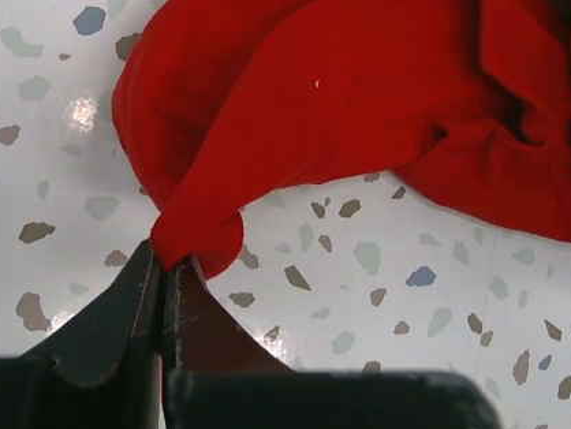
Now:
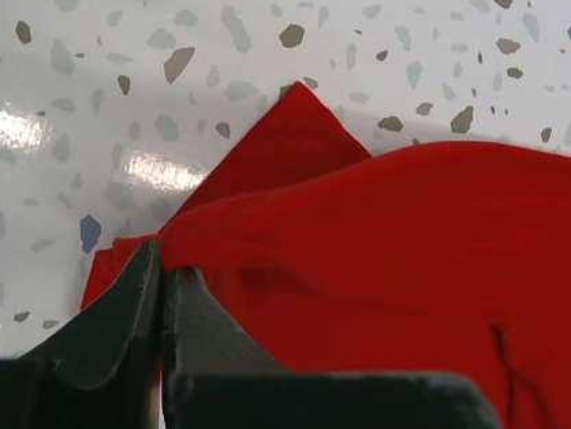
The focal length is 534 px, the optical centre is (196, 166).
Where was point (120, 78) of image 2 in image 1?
out of view
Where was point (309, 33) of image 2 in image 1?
out of view
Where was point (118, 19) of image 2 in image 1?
out of view
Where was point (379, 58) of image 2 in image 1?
out of view
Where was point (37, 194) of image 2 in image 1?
out of view
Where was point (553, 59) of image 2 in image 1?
out of view
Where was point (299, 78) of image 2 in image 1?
out of view
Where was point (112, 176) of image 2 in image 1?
out of view
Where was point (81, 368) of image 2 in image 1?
on the gripper
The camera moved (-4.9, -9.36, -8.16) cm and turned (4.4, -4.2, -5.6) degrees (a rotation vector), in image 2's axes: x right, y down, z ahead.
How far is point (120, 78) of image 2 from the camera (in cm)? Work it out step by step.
Same point in image 1: out of view, so can't triangulate
Estimated depth ≈ 32.3 cm
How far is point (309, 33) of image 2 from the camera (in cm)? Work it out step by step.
Same point in image 1: out of view, so can't triangulate
Estimated depth ≈ 35.4 cm
